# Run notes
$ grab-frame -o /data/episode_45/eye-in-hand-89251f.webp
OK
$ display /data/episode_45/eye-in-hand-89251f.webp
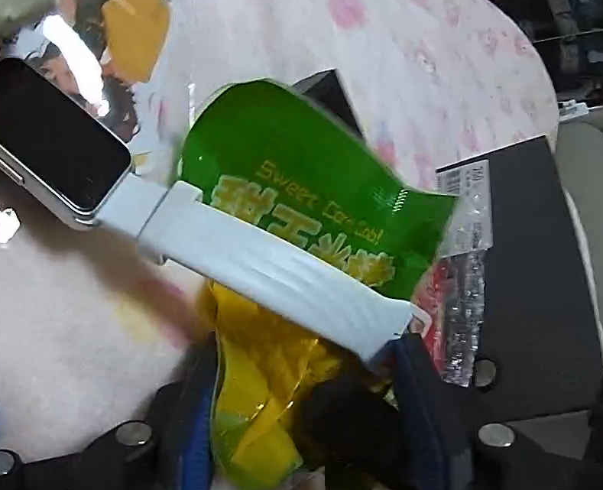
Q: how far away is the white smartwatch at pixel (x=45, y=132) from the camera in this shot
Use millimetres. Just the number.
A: 79
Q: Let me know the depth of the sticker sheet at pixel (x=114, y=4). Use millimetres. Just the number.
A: 108
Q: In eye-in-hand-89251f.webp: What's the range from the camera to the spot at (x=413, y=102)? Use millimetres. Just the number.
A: 342
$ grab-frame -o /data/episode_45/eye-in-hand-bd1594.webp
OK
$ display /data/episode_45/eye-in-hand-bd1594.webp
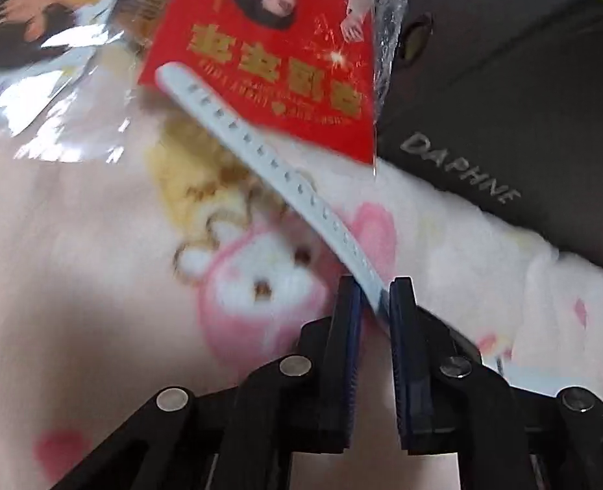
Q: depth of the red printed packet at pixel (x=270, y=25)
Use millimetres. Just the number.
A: 133
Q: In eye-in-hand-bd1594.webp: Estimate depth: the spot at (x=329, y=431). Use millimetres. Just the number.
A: 72
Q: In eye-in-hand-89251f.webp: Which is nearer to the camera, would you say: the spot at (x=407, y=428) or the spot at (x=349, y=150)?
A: spot at (x=407, y=428)
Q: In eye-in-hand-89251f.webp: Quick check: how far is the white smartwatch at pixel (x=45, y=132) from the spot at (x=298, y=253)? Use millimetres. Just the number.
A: 58
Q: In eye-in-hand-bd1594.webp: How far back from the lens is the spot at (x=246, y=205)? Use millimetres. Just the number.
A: 118
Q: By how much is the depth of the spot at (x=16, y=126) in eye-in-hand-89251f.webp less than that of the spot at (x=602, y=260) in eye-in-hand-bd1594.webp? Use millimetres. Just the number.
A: 154
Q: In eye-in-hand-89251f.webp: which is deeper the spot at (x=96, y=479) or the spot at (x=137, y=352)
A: spot at (x=137, y=352)
